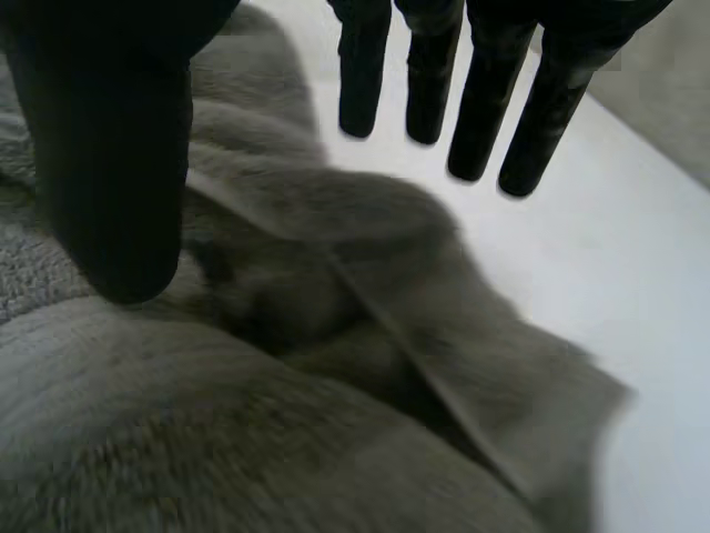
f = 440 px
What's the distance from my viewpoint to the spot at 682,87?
The spot at 682,87 sits about 0.536 metres away.

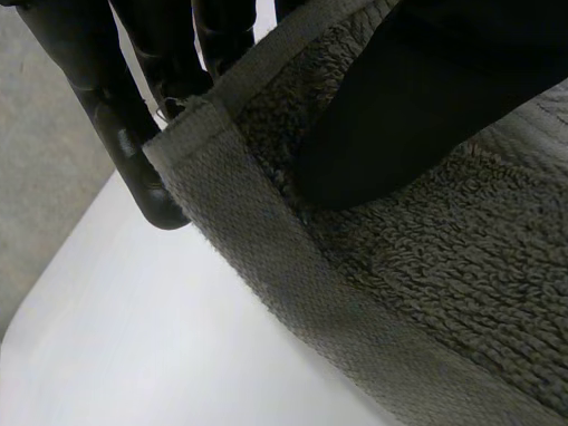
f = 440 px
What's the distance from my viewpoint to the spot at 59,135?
The spot at 59,135 sits about 0.546 metres away.

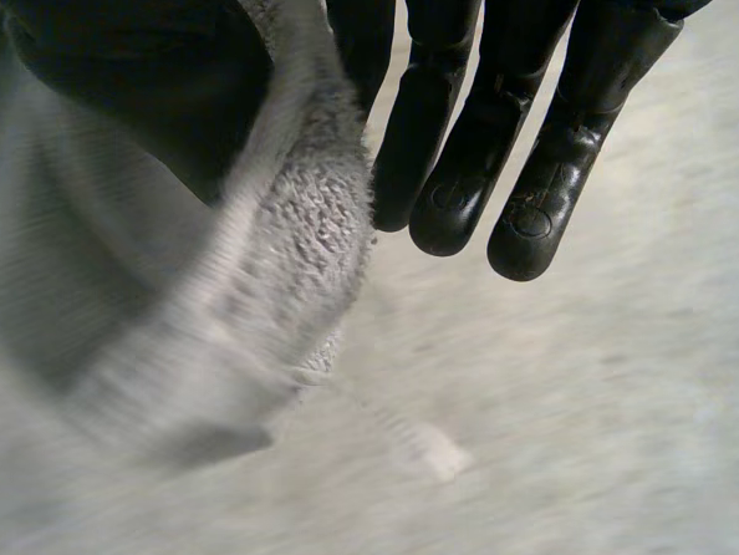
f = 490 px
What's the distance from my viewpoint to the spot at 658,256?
The spot at 658,256 sits about 0.689 metres away.

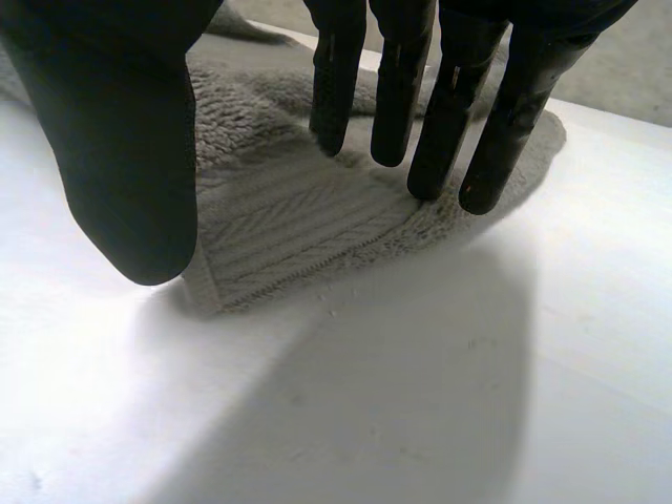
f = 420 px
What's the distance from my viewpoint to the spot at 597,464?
The spot at 597,464 sits about 0.101 metres away.

